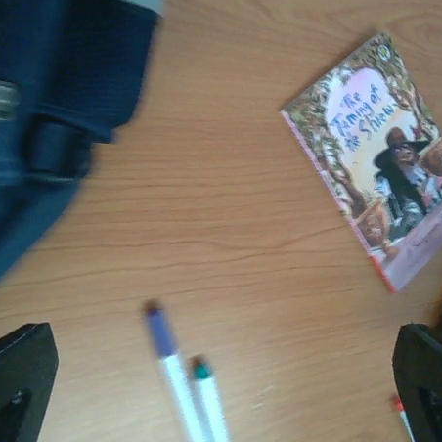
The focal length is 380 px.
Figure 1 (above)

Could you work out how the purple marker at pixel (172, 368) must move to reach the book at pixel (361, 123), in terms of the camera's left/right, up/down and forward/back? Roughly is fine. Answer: Right by 6 inches, up by 7 inches, forward by 3 inches.
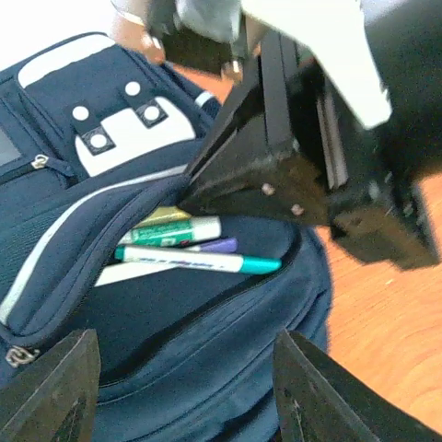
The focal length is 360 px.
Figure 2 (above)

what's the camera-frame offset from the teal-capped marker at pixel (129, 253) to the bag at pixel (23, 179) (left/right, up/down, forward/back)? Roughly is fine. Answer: Left by 4 inches, up by 2 inches, forward by 2 inches.
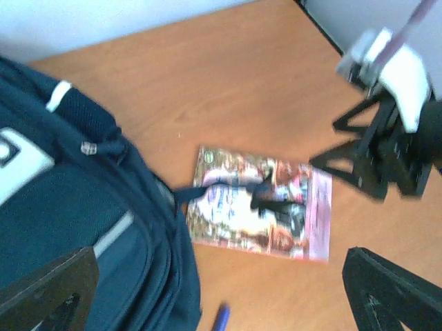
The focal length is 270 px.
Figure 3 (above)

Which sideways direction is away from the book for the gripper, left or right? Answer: Left.
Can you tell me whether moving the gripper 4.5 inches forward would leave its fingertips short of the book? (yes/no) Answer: Yes.
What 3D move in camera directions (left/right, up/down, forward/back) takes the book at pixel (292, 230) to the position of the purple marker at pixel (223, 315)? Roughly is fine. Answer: Left by 4 inches, down by 3 inches, back by 2 inches.
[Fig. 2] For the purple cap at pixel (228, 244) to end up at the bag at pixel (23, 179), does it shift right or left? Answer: Left.
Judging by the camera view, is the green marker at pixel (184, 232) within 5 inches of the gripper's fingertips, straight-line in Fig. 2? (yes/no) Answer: No.
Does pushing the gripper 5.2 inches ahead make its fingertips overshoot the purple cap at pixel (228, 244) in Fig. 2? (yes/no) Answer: No.
